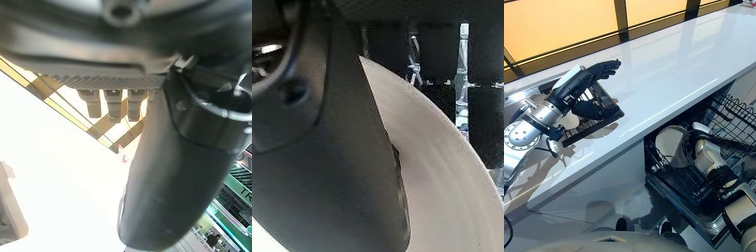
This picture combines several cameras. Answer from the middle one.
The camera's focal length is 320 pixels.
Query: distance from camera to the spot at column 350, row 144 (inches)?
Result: Approx. 2.4 inches
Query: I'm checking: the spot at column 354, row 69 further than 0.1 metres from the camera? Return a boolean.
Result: False
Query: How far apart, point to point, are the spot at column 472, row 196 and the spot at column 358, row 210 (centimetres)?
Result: Approx. 6.0 centimetres
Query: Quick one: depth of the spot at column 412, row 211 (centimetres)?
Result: Approx. 13.0 centimetres
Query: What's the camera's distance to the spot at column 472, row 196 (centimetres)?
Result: Approx. 11.6 centimetres
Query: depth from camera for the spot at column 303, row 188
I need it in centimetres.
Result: Approx. 6.1 centimetres
